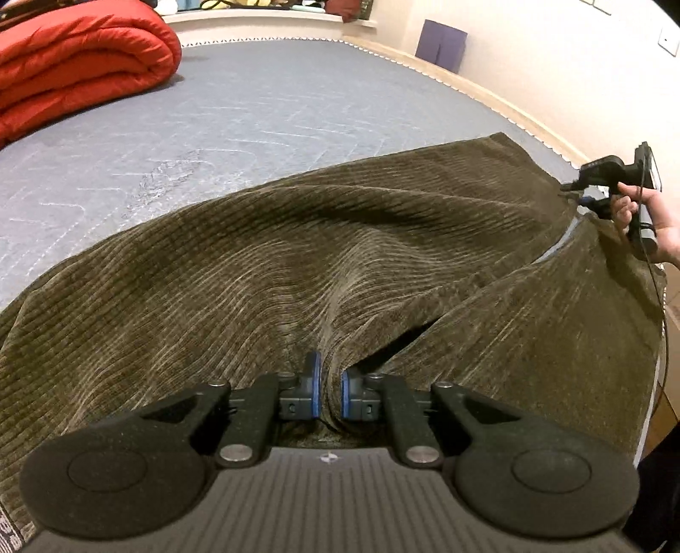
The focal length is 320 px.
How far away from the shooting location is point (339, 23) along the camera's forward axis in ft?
3.540

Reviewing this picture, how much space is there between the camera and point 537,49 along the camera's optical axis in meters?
0.792

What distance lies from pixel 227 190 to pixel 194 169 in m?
0.064

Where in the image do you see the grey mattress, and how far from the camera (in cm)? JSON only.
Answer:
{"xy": [264, 110], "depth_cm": 45.3}

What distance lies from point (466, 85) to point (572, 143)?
1.717 ft

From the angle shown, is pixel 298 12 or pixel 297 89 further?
pixel 298 12

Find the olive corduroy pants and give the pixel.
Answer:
[272, 272]

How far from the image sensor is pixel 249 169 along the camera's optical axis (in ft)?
1.077

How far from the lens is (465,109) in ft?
2.187

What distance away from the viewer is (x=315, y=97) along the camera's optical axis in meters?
0.523

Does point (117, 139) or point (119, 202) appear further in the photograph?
point (117, 139)

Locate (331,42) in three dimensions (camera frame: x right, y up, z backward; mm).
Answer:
(9, 1071, -1116)

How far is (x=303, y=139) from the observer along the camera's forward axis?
15.50 inches

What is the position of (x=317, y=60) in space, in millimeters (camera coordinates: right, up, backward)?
(-36, 669, -784)

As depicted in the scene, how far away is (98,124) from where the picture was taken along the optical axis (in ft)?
1.284

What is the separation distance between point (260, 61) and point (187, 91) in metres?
0.326

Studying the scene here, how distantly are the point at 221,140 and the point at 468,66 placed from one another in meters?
1.320

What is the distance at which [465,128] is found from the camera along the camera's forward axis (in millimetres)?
557

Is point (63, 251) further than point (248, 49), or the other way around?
point (248, 49)
